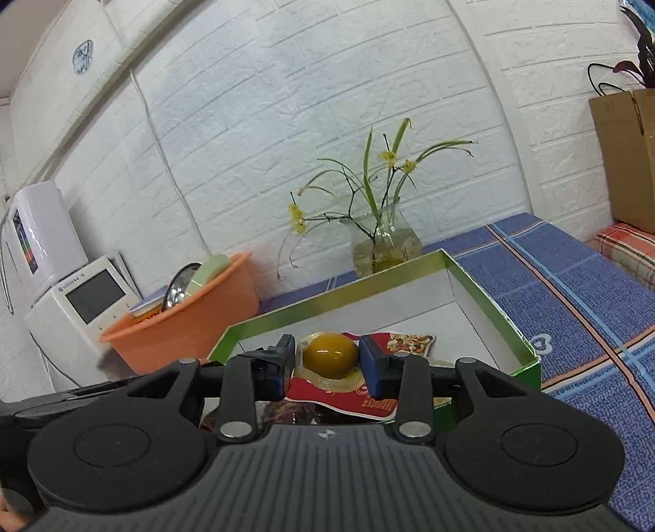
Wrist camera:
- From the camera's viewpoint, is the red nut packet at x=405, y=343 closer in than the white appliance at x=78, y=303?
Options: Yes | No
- Yes
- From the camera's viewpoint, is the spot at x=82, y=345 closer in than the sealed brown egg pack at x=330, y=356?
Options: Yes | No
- No
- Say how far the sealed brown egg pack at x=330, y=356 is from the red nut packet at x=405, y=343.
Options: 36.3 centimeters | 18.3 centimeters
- 18.3 centimeters
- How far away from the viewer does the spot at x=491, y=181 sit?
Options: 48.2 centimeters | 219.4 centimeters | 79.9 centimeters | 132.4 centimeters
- 48.2 centimeters
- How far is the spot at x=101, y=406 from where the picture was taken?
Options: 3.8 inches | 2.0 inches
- 2.0 inches
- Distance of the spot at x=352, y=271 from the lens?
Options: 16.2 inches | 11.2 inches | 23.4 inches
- 23.4 inches
